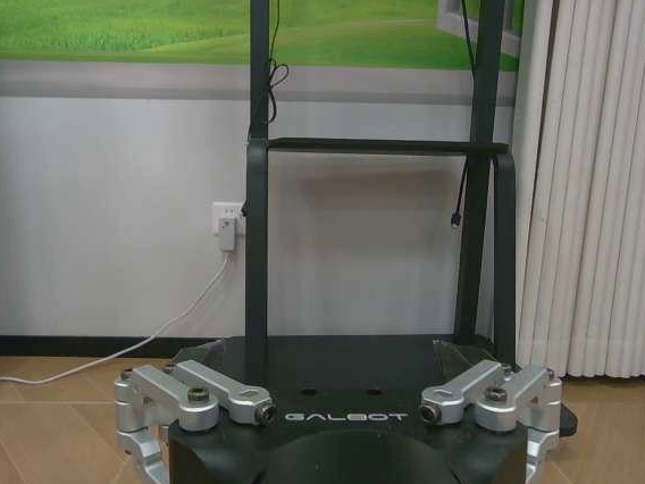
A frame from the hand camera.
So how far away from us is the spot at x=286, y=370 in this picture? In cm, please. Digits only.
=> 98.5
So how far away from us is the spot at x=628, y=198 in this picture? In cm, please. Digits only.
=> 105.2
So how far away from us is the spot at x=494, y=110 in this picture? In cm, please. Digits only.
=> 103.4
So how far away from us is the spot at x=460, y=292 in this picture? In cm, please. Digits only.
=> 113.2
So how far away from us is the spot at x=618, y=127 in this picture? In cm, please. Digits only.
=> 102.4
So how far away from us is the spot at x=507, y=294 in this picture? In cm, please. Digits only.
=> 93.3
